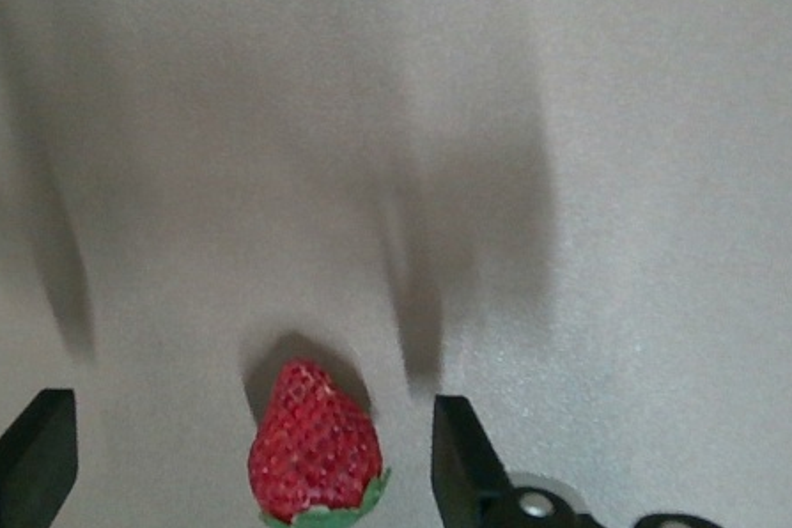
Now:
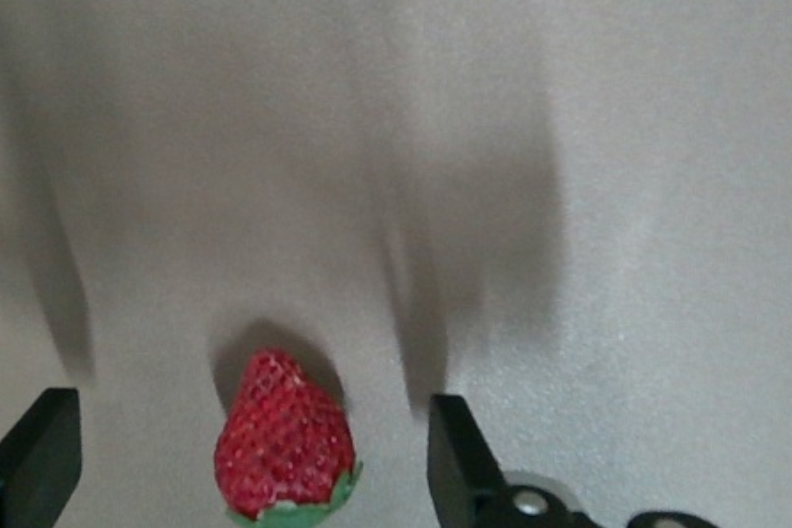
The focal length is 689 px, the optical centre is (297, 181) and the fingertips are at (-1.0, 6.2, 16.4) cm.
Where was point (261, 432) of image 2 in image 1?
[294, 440]
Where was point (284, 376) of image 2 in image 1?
[315, 386]
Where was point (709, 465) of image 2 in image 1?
[723, 471]
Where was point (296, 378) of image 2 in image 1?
[327, 387]
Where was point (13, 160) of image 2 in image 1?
[21, 155]
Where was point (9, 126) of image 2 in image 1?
[18, 121]
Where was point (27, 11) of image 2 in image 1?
[37, 8]
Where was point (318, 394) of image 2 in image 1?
[347, 403]
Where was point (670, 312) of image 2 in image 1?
[685, 325]
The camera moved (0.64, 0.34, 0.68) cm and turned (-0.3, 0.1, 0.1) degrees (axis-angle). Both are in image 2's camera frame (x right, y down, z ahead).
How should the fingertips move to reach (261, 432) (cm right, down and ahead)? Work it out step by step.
Same point in image 1: (294, 440)
Lens distortion: small
With the camera's turn undone = (294, 440) rotated by (0.3, -0.1, -0.1) degrees = (293, 436)
Shift in x = 293 - 261 = 32 px
Pixels from centre = 293 - 297 = -4 px
Depth = (focal length · move right - pixels from centre · move ahead) / shift = (689 · 0.64 - (-4) · 0.68) / 32 = (440.96 - (-2.72)) / 32 = 443.68 / 32 = 13.9 cm
Right of the camera = (x - centre x) · depth / focal length = (261 - 297) · 13.9 / 689 = -0.7 cm
Down from the camera = (y - centre y) · depth / focal length = (432 - 181) · 13.9 / 689 = 5.1 cm
From the fingertips = (right, down, depth) - fingertips = (-0.7, 5.1, 13.9) - (-1.0, 6.2, 16.4) = (0.3, -1.1, -2.5) cm
Would closing now pinch that exact spot? maybe
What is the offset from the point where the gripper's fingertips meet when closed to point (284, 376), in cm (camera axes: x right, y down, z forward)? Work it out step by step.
Same point in image 1: (315, 386)
Lens distortion: small
With the camera's turn undone = (315, 386) rotated by (0.3, -0.1, -0.1) degrees = (314, 382)
Shift in x = 314 - 284 = 30 px
Pixels from centre = 314 - 297 = 17 px
Depth = (focal length · move right - pixels from centre · move ahead) / shift = (689 · 0.64 - 17 · 0.68) / 30 = (440.96 - 11.56) / 30 = 429.4 / 30 = 14.3 cm
Right of the camera = (x - centre x) · depth / focal length = (284 - 297) · 14.3 / 689 = -0.3 cm
Down from the camera = (y - centre y) · depth / focal length = (376 - 181) · 14.3 / 689 = 4.0 cm
From the fingertips = (right, down, depth) - fingertips = (-0.3, 4.0, 14.3) - (-1.0, 6.2, 16.4) = (0.7, -2.2, -2.1) cm
Would closing now pinch that exact spot? no
